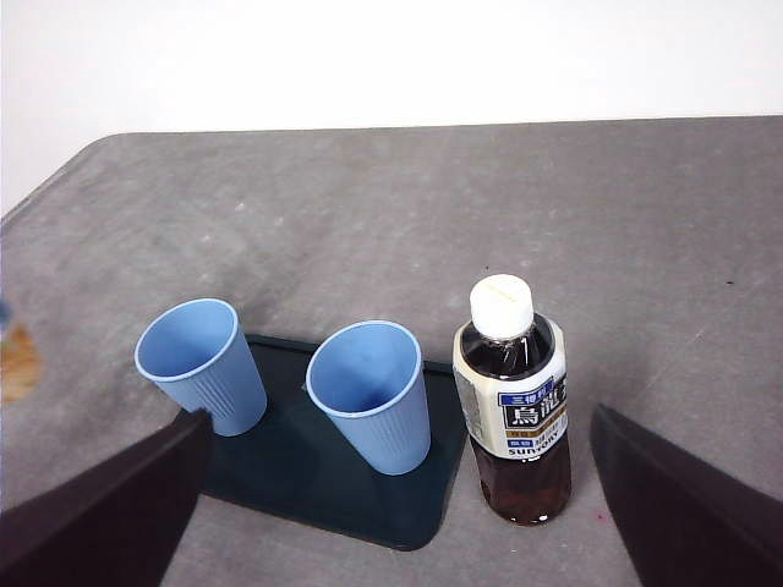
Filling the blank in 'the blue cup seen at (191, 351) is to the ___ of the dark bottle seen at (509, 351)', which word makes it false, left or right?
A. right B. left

A. right

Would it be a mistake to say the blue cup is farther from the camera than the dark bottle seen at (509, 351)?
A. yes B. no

B. no

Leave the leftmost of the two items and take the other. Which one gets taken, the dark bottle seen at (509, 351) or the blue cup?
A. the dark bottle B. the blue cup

A. the dark bottle

